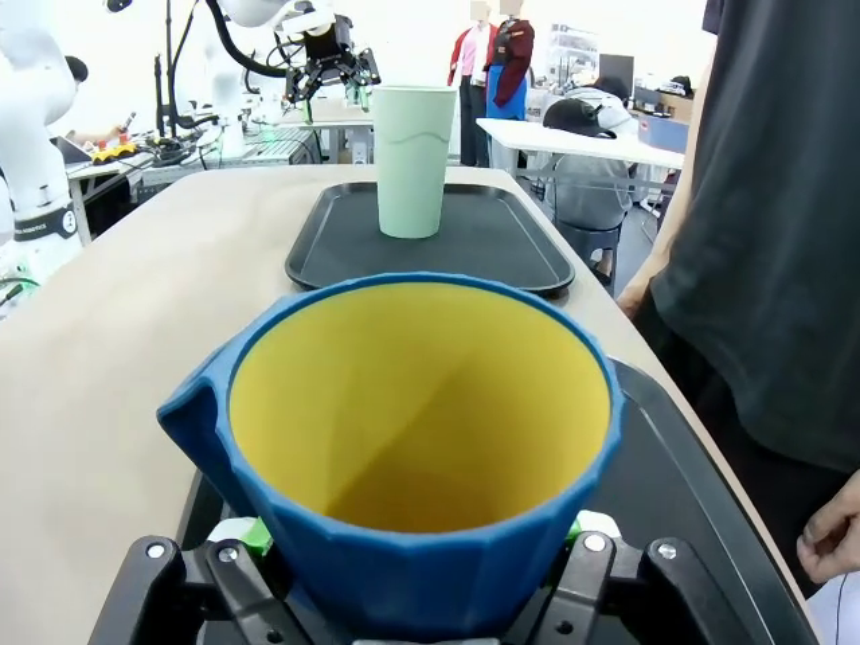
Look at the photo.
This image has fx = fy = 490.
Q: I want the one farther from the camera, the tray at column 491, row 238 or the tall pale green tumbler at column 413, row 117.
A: tray
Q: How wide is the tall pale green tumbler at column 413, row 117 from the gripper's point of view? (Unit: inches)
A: 3
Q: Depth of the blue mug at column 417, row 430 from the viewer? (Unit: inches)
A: 6
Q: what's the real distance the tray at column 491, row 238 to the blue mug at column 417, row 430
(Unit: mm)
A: 418
